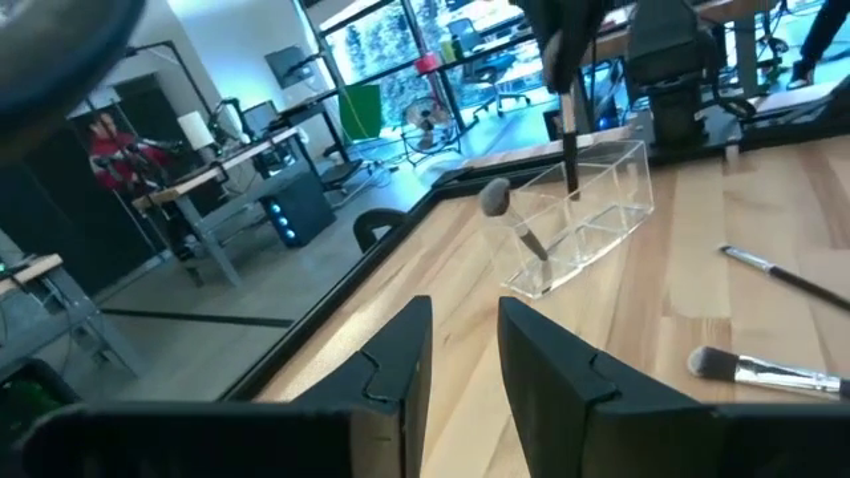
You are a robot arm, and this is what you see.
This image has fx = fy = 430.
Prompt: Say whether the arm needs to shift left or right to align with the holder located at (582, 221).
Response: Right

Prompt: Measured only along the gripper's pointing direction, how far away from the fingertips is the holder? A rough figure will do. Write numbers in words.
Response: Thirty-three centimetres

